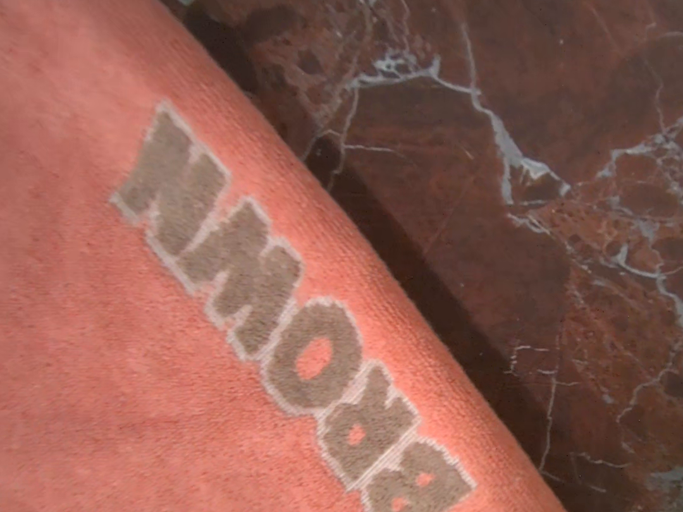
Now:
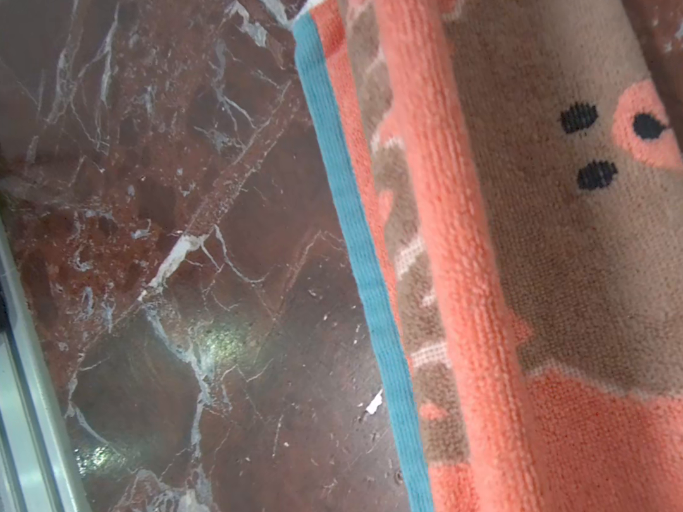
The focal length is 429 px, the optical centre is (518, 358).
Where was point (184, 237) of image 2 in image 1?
out of view
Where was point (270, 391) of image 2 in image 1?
out of view
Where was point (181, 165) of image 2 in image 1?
out of view
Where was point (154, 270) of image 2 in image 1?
out of view
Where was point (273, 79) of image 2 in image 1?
out of view
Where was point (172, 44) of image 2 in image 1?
out of view
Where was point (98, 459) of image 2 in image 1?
out of view
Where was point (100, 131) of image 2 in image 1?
out of view
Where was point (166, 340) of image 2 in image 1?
out of view
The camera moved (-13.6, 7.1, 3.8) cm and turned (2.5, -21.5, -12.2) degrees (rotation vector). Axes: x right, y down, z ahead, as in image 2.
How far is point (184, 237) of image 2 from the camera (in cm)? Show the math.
Match in image 1: out of view, so can't triangulate
Depth by eye ≈ 22.1 cm
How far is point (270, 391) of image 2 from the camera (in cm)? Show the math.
Match in image 1: out of view, so can't triangulate
Depth by eye ≈ 19.7 cm
